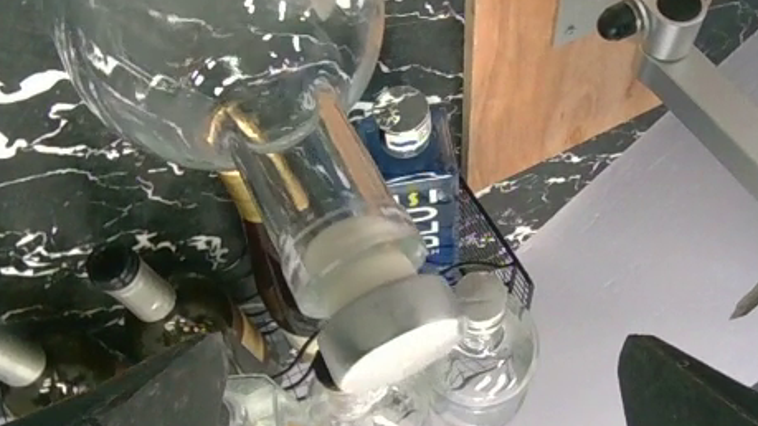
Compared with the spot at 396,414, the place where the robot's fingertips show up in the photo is higher.
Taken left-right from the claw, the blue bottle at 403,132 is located 1 cm to the left.
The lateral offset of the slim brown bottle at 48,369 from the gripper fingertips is 24 cm to the left.
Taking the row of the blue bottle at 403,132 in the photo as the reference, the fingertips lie below it.
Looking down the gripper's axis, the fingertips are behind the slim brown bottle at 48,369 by 16 cm.
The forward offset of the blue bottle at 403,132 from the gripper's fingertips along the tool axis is 24 cm.
